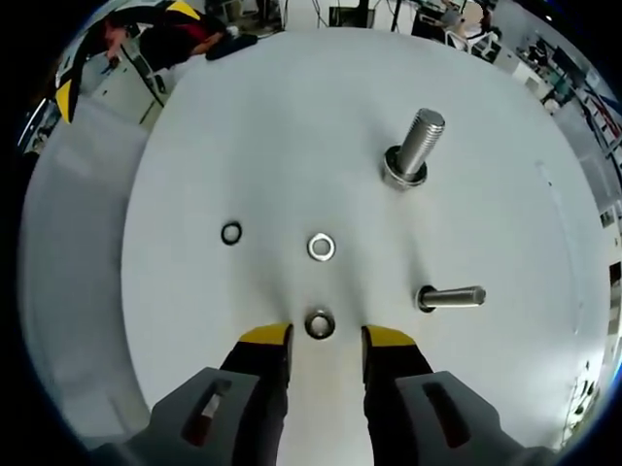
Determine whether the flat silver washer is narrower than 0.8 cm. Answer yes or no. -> no
